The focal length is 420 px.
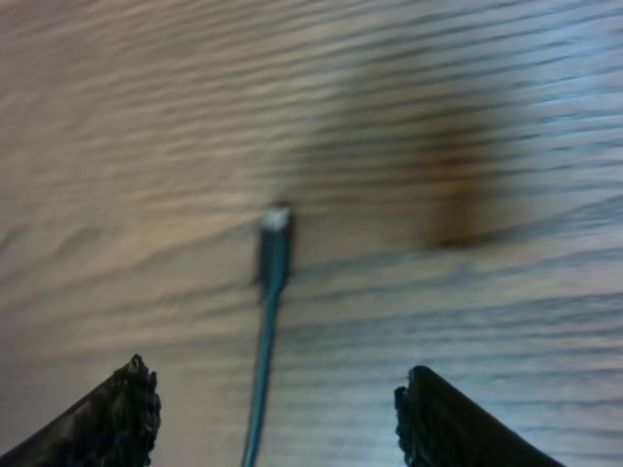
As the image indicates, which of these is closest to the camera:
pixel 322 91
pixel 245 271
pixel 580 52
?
pixel 580 52

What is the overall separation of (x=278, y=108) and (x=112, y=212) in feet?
0.27

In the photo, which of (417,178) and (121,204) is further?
(121,204)

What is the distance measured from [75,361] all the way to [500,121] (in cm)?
19.9

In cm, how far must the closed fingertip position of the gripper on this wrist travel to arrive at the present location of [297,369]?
6.0

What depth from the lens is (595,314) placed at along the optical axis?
0.394ft

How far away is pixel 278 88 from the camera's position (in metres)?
0.13

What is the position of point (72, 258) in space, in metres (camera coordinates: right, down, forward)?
(-0.105, 0.011, 0.178)

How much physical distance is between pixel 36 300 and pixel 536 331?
0.675 ft

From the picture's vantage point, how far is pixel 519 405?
0.431ft

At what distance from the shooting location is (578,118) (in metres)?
0.11

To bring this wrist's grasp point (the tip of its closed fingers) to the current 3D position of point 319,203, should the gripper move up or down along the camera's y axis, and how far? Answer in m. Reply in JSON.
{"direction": "up", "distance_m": 0.044}

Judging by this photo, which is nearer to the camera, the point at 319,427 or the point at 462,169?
the point at 462,169

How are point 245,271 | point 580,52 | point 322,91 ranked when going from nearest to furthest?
point 580,52 < point 322,91 < point 245,271

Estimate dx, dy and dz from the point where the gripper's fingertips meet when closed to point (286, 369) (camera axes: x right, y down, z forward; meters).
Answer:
(-0.004, 0.015, 0.060)

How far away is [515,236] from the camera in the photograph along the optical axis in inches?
4.80

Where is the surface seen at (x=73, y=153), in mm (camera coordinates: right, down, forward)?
(-98, -33, 166)

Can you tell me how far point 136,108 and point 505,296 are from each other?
140 millimetres

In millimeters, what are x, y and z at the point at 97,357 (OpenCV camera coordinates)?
(-97, 56, 186)

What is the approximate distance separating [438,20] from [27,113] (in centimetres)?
16.3

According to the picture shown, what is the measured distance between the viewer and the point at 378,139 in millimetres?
128

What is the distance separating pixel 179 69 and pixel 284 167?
51 mm

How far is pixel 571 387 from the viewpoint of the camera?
126 mm

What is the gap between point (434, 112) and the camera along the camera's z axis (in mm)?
122

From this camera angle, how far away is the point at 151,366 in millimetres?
176

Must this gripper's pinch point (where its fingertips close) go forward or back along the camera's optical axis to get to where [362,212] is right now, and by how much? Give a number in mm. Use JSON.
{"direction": "forward", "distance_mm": 39}

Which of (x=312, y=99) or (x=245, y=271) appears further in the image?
(x=245, y=271)
